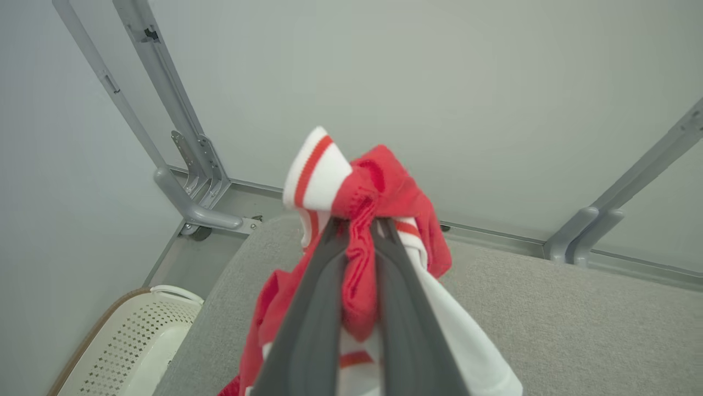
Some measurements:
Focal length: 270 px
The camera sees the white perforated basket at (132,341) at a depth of 0.48 m.
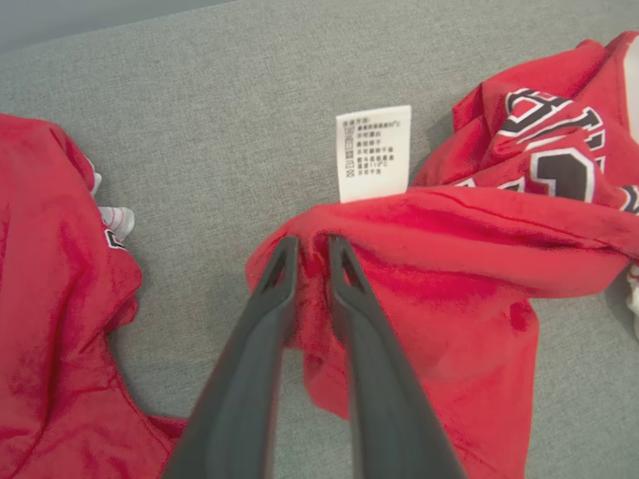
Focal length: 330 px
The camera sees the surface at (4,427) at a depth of 0.15 m.
